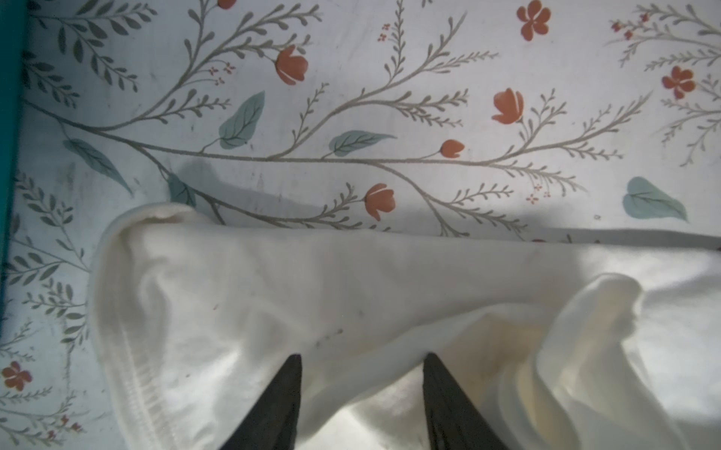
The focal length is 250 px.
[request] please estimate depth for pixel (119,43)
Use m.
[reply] 0.122 m
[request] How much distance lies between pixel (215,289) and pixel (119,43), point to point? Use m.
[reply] 0.122 m
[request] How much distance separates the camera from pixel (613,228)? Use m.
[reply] 0.122 m
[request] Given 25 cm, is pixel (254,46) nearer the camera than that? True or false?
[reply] True
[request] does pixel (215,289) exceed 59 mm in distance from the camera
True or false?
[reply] True
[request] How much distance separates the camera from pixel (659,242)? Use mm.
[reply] 122 mm
